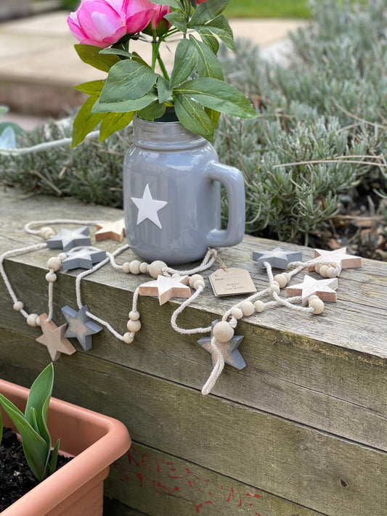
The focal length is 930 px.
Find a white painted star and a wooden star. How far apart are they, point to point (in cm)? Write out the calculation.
White painted star: at (314, 289), depth ~ 82.4 cm
Wooden star: at (336, 259), depth ~ 87.8 cm
Gap in the image plane ~ 3.8 cm
Depth gap = 87.8 - 82.4 = 5.4 cm
Total distance = sqrt(gap in the image plane**2 + depth gap**2) = sqrt(3.8**2 + 5.4**2) = 6.6 cm
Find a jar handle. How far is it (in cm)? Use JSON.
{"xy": [234, 204], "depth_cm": 85.2}
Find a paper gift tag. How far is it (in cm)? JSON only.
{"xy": [231, 282], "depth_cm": 85.0}
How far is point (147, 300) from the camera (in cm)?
85.4
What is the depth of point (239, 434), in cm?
85.4
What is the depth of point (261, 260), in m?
0.884
